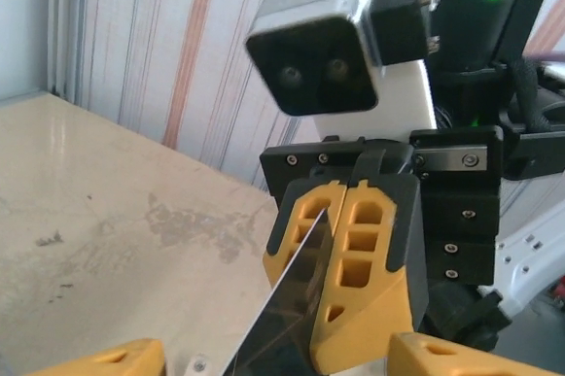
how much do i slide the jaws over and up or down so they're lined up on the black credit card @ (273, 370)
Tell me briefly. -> Translate 0.000 meters to the right and 0.009 meters down.
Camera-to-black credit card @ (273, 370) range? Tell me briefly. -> Looks like 0.099 meters.
